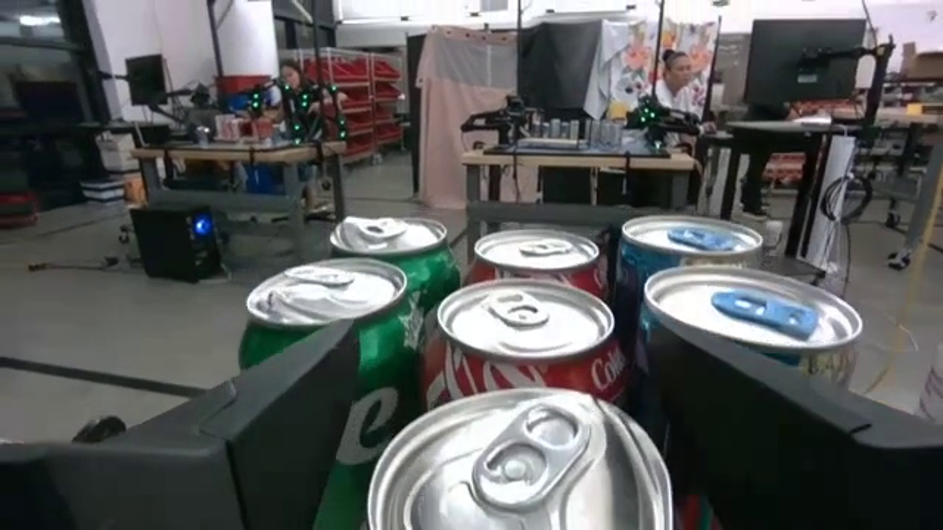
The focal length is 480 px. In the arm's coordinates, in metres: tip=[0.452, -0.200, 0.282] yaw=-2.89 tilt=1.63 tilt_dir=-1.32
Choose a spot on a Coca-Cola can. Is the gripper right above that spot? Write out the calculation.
Coca-Cola can: pixel (525, 331)
Where the gripper would land: (515, 377)
Gap right in the image ≈ 0.005 m
Gap up in the image ≈ 0.028 m
Image right, in the arm's axes = (cos(yaw), sin(yaw)) = (cos(-2.89), sin(-2.89)) = (-0.969, -0.249)
Image up, in the arm's axes = (-sin(yaw), cos(yaw)) = (0.249, -0.969)
Move = gap right × image right + gap up × image up = 0.005 × (-0.969, -0.249) + 0.028 × (0.249, -0.969) = (0.002, -0.028) m
Target = tip + move = (0.452, -0.200) + (0.002, -0.028) = (0.454, -0.228) m
Length of the move = √(0.002² + (-0.028)²) = 0.028 m
Lined up (within 0.02 m)? 0.028 ≥ 0.02, so no
